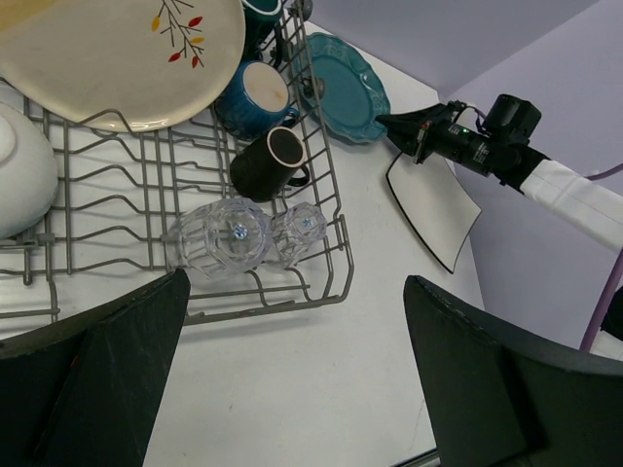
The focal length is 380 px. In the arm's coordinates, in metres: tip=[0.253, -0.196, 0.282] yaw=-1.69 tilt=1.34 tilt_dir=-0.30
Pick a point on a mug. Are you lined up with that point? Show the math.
Mug: pixel (263, 169)
Going straight down, the gripper lands at: (118, 342)
Offset right in the picture ≈ 0.095 m
Offset up in the picture ≈ 0.187 m
Picture right, in the arm's axes = (cos(yaw), sin(yaw)) = (cos(-1.69), sin(-1.69)) = (-0.119, -0.993)
Picture up, in the arm's axes = (-sin(yaw), cos(yaw)) = (0.993, -0.119)
Move = offset right · picture right + offset up · picture up = 0.095 · (-0.119, -0.993) + 0.187 · (0.993, -0.119) = (0.174, -0.117) m
Goal = tip + move = (0.253, -0.196) + (0.174, -0.117) = (0.427, -0.313) m
Length of the move = √(0.174² + (-0.117)²) = 0.210 m
Lined up (within 0.02 m)? 0.210 ≥ 0.02, so no
